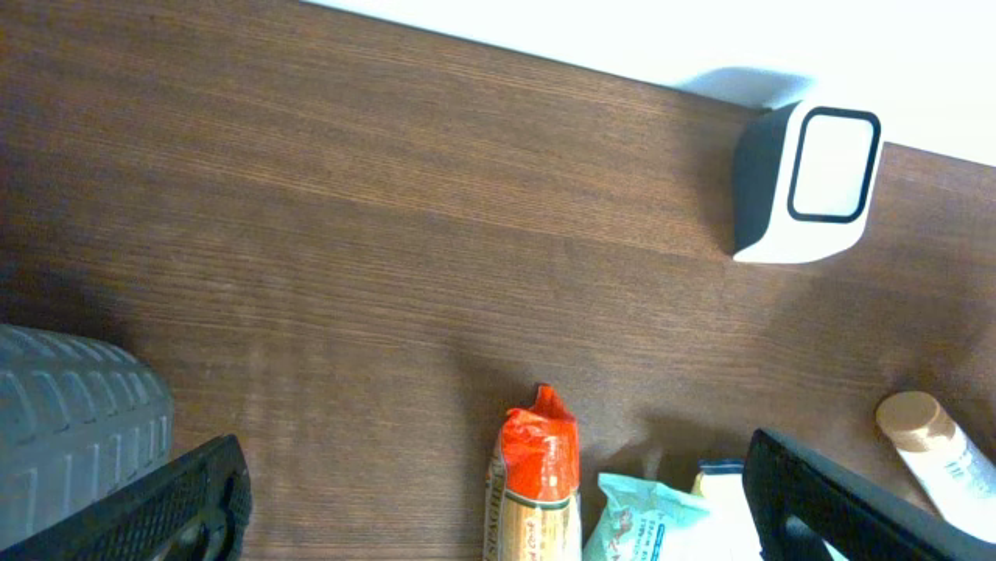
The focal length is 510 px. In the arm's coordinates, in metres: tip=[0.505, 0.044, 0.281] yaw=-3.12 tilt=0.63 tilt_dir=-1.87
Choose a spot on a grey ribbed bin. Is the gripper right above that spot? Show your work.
Grey ribbed bin: at (84, 398)
Going straight down, the gripper lands at: (411, 378)
Offset right in the picture ≈ -0.156 m
Offset up in the picture ≈ -0.003 m
Picture right, in the arm's axes = (cos(yaw), sin(yaw)) = (cos(-3.12), sin(-3.12)) = (-1.000, -0.022)
Picture up, in the arm's axes = (-sin(yaw), cos(yaw)) = (0.022, -1.000)
Move = offset right × picture right + offset up × picture up = -0.156 × (-1.000, -0.022) + (-0.003) × (0.022, -1.000) = (0.156, 0.006) m
Target = tip + move = (0.505, 0.044) + (0.156, 0.006) = (0.661, 0.050) m
Length of the move = √(0.156² + 0.006²) = 0.156 m
Lined up (within 0.02 m)? 0.156 ≥ 0.02, so no
